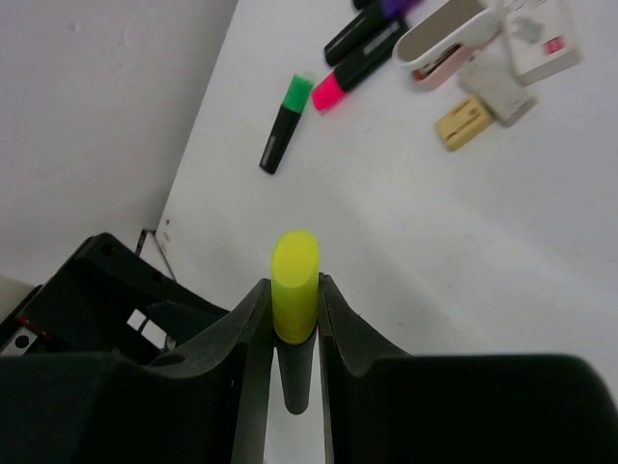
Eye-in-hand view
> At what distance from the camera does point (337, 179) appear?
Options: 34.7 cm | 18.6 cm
34.7 cm
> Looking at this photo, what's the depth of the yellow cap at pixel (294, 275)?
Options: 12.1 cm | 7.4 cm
12.1 cm
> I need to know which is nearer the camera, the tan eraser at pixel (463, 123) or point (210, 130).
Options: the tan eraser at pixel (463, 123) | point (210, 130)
the tan eraser at pixel (463, 123)
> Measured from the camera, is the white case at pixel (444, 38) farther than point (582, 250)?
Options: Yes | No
Yes
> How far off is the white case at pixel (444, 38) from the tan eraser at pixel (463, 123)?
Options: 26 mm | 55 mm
55 mm
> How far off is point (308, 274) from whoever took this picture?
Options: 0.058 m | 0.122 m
0.122 m
